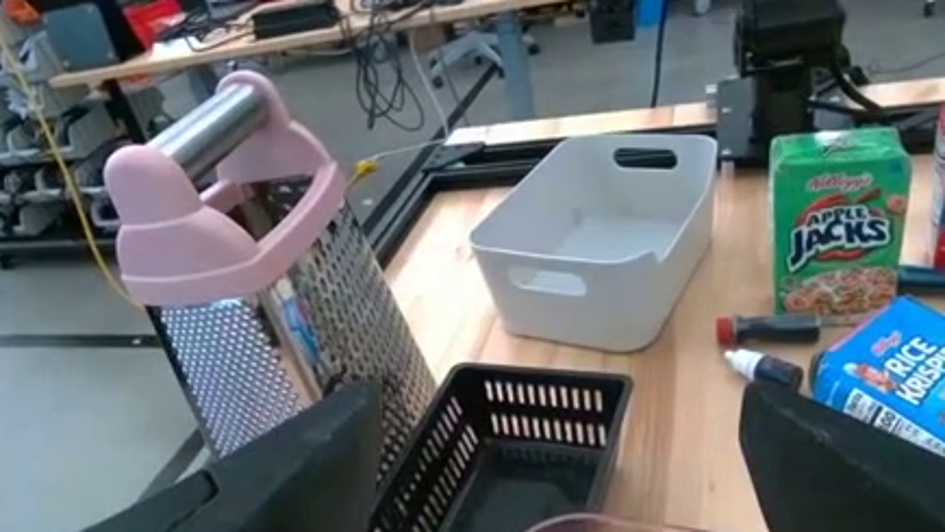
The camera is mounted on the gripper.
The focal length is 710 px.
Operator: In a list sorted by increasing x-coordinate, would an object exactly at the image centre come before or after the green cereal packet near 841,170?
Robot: Before
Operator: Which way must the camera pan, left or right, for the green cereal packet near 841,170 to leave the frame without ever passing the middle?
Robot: Left
